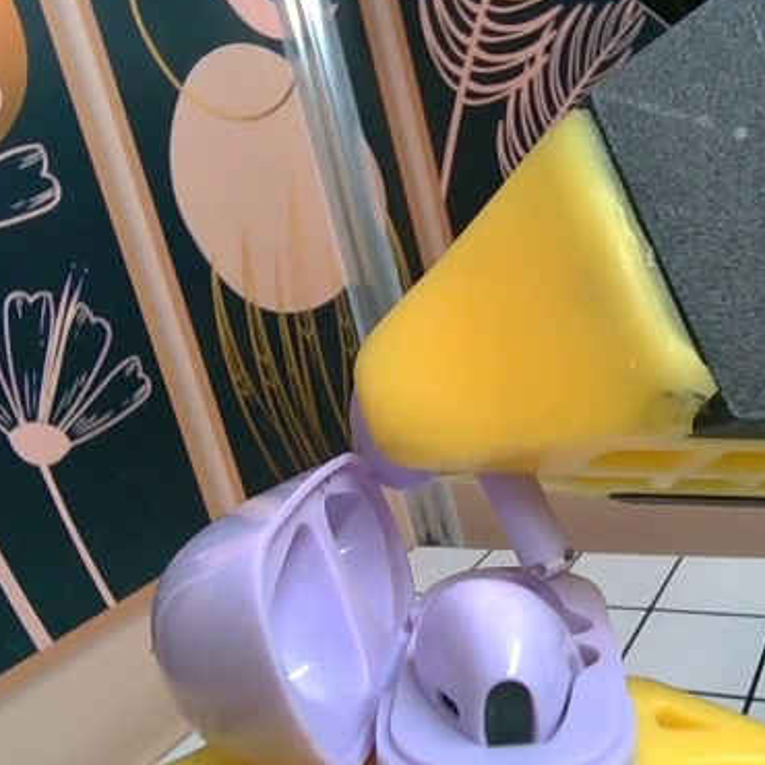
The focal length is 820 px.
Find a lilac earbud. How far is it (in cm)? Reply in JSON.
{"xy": [499, 664], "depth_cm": 6.1}
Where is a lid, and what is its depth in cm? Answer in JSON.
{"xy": [284, 604], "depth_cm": 6.6}
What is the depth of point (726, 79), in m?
0.081
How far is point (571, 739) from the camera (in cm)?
6.0
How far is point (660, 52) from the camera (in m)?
0.081
